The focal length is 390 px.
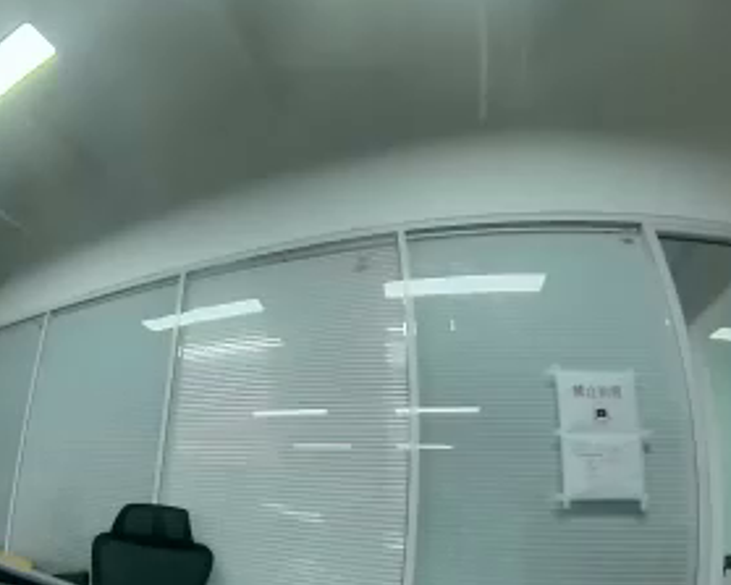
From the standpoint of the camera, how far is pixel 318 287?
182.1cm

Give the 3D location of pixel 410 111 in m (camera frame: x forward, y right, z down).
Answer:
(2.347, 0.277, -0.969)

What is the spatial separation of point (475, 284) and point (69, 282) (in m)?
2.257

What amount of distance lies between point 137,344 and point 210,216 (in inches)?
32.25

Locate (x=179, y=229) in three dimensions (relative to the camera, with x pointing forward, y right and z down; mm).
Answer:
(2136, -985, -401)

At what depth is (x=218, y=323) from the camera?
1.779 metres

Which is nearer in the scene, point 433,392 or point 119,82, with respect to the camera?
point 433,392

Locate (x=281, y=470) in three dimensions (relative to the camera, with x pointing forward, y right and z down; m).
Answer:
(1.401, -0.285, 0.664)

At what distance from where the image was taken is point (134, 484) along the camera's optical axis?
1.387 m

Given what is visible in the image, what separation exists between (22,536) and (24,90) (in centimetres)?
276.2

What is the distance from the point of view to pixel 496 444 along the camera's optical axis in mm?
1429

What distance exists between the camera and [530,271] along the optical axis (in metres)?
1.778

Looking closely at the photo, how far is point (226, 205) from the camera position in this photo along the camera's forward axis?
2170mm

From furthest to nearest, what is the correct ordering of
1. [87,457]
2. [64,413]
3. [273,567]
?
[64,413]
[87,457]
[273,567]

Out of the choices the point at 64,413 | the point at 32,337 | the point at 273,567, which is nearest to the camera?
the point at 273,567

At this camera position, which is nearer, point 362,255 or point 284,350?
point 284,350

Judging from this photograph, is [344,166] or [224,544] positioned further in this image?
[344,166]

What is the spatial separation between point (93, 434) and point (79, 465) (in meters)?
0.180

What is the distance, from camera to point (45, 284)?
6.977ft

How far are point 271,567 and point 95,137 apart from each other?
2845 millimetres

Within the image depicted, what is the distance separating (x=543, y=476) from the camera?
1362mm

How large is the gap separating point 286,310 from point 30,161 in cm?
230.5

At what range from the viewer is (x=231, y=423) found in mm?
1516
